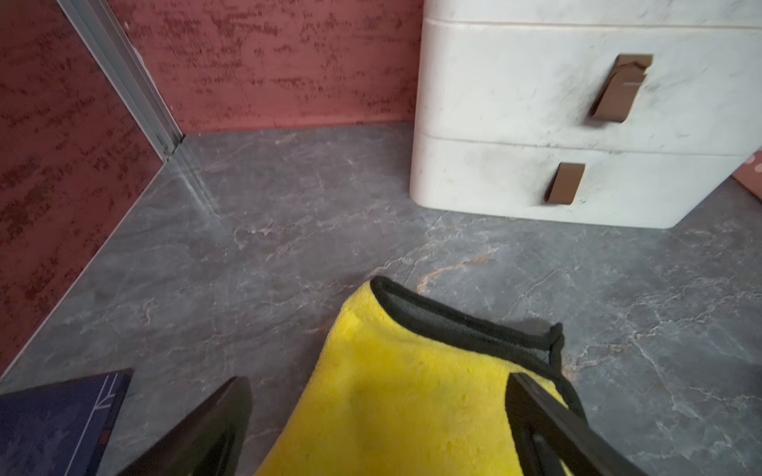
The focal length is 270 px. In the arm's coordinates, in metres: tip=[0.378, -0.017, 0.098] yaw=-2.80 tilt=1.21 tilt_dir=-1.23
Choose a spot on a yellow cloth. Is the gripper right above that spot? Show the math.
Yellow cloth: at (391, 391)
Going straight down, the gripper lands at: (379, 424)
Gap right in the picture ~ 0.007 m
Gap up in the picture ~ 0.016 m
Picture right, in the arm's axes = (cos(yaw), sin(yaw)) = (cos(-2.80), sin(-2.80)) = (-0.942, -0.335)
Picture up, in the arm's axes = (-sin(yaw), cos(yaw)) = (0.335, -0.942)
Move = gap right * picture right + gap up * picture up = 0.007 * (-0.942, -0.335) + 0.016 * (0.335, -0.942) = (-0.001, -0.017) m
New position = tip + move = (0.378, -0.017) + (-0.001, -0.017) = (0.377, -0.034) m
Distance to move = sqrt((-0.001)**2 + (-0.017)**2) = 0.017 m
Lined up (within 0.02 m)? 0.017 < 0.02, so yes
